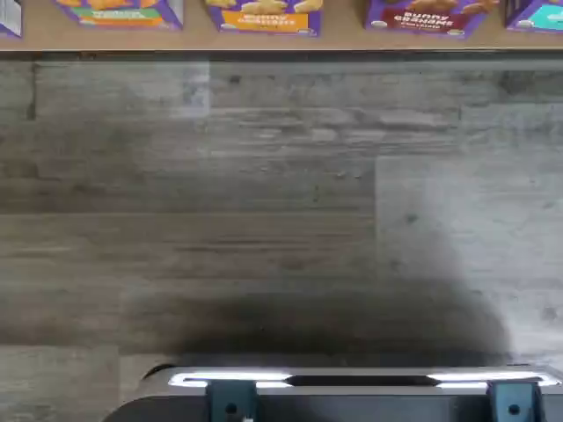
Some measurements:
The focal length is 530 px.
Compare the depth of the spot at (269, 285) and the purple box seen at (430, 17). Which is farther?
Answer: the spot at (269, 285)
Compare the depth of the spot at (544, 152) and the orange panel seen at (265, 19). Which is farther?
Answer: the spot at (544, 152)
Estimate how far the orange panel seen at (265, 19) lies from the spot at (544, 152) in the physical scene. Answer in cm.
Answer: 44.9 cm
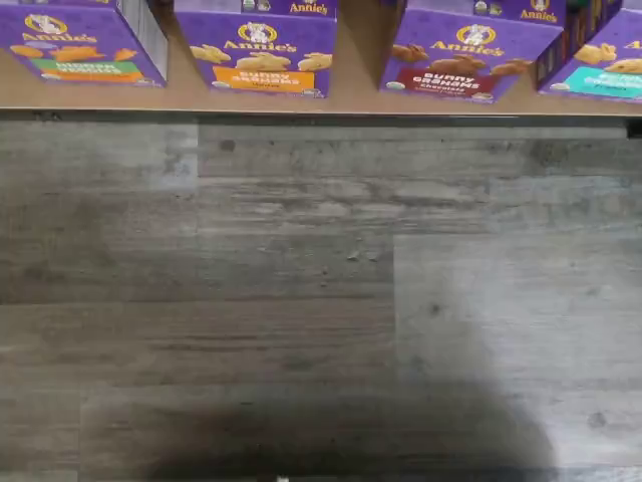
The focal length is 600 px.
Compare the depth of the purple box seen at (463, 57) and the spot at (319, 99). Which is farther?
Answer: the spot at (319, 99)
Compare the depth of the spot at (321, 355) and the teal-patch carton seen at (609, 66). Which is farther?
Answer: the spot at (321, 355)
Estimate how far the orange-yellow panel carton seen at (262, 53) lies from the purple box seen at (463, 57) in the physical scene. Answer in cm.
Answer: 19.5 cm
